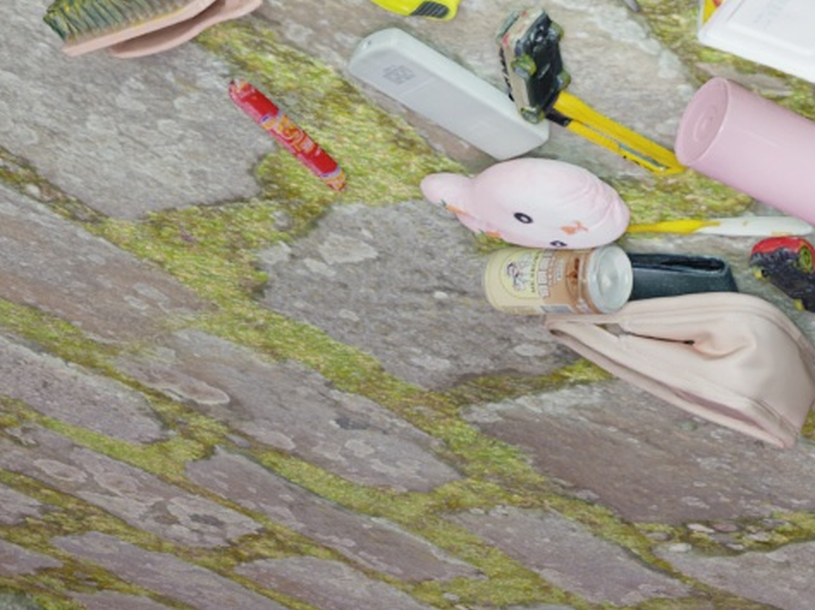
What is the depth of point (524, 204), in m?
1.179
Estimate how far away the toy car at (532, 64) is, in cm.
105.0
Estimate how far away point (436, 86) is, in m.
1.105
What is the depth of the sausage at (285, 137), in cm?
120.8
